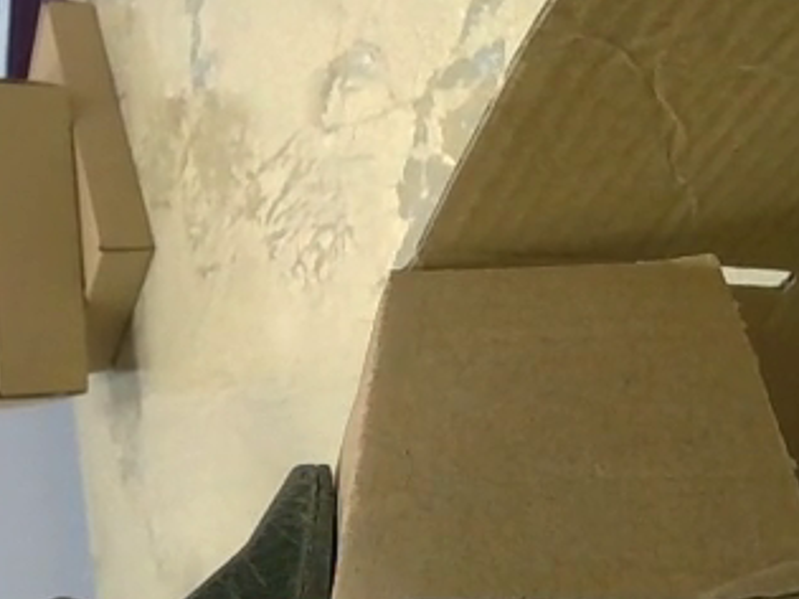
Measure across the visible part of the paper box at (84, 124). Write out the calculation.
Actual size: about 21.6 cm
Edges: (59, 1), (126, 327)
Apparent size = sqrt((126 - 59)^2 + (327 - 1)^2) = 333 px
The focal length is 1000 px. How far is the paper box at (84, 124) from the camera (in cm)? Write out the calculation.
Distance from the camera = focal length * actual size / apparent size = 1000 * 21.6 / 333 = 64.9 cm
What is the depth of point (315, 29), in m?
0.372
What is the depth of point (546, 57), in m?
0.106
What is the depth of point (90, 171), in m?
0.567
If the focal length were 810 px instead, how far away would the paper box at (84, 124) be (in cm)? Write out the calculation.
Distance from the camera = focal length * actual size / apparent size = 810 * 21.6 / 333 = 52.5 cm
